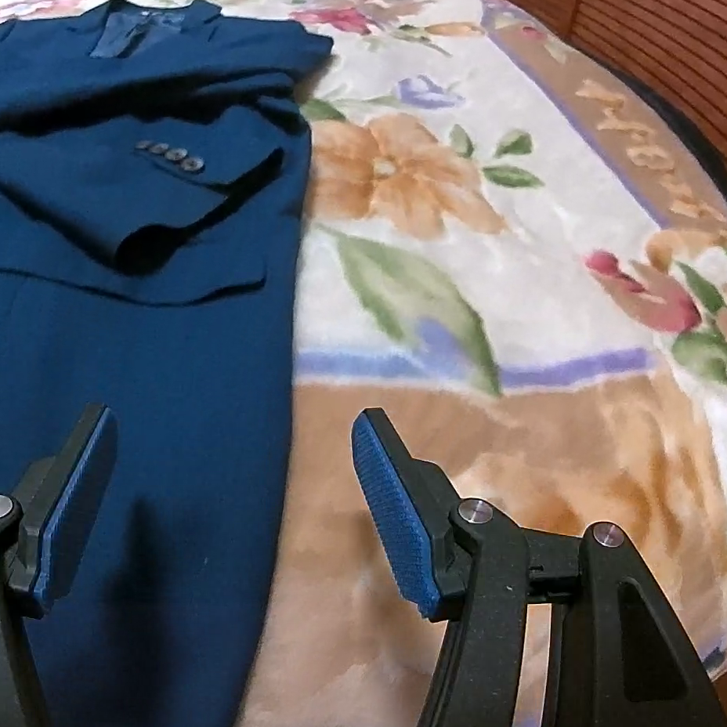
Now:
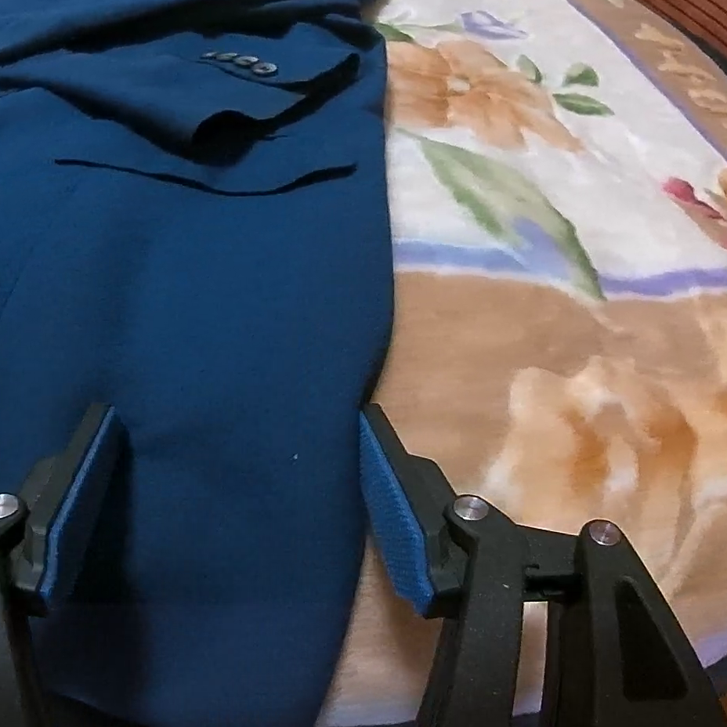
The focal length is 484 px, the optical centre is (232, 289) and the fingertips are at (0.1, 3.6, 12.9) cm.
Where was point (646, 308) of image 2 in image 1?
[545, 400]
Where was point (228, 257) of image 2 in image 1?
[144, 374]
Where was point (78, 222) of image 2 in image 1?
[16, 336]
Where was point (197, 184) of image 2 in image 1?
[121, 296]
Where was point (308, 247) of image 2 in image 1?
[214, 365]
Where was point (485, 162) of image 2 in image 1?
[399, 256]
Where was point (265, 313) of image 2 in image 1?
[174, 429]
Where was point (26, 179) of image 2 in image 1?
out of view
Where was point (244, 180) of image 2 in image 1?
[164, 290]
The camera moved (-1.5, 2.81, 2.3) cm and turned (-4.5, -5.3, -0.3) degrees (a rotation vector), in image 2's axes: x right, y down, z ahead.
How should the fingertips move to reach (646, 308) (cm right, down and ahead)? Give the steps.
In image 1: (545, 400)
Lens distortion: too large to triangulate
Depth by eye ≈ 14.1 cm
Right of the camera ≈ 16.7 cm
Down from the camera ≈ 0.7 cm
From the fingertips = (right, down, depth) - fingertips = (16.7, 0.7, 14.1) - (0.1, 3.6, 12.9) = (16.6, -2.9, 1.2) cm
Is that point where the fingertips would close? no
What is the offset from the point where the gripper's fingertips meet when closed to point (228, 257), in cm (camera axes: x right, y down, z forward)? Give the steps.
In image 1: (144, 374)
Lens distortion: small
Corrected for the turn = (144, 374) rotated by (4.5, 5.3, 0.3) degrees = (190, 334)
Disparity in y = 334 - 257 = 77 px
Pixels from centre = 334 - 289 = 45 px
Depth = (focal length * move down - pixels from centre * move ahead) / disparity = (484 * 2.81 - 45 * 2.3) / 77 = (1360.04 - 103.5) / 77 = 1256.54 / 77 = 16.3 cm
Right of the camera = (x - centre x) * depth / focal length = (228 - 232) * 16.3 / 484 = -0.1 cm
Down from the camera = (y - centre y) * depth / focal length = (257 - 289) * 16.3 / 484 = -1.1 cm
From the fingertips = (right, down, depth) - fingertips = (-0.1, -1.1, 16.3) - (0.1, 3.6, 12.9) = (-0.2, -4.7, 3.4) cm
Is that point where the fingertips would close? no
